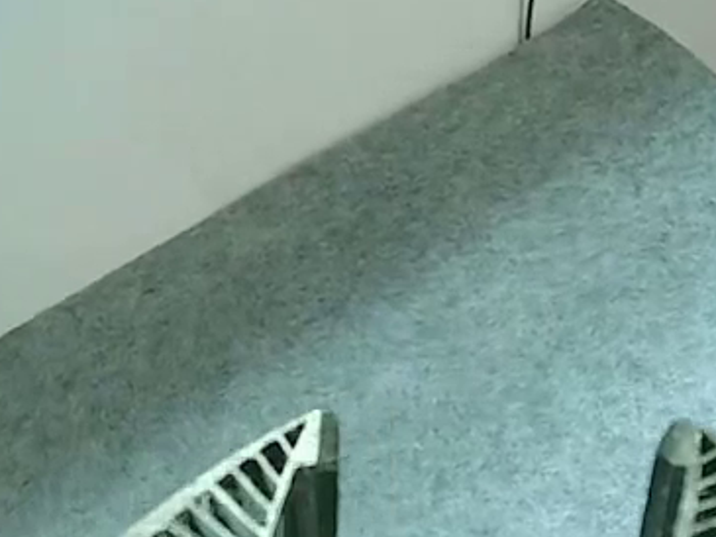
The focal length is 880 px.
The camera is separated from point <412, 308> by 423 mm.
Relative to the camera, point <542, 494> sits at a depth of 364 mm.
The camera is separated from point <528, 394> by 389 mm.
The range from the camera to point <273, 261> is 451 mm.
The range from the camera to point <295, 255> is 450 mm.
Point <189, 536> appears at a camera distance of 100 mm.
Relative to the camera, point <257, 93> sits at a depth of 446 mm.
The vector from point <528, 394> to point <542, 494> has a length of 46 mm.
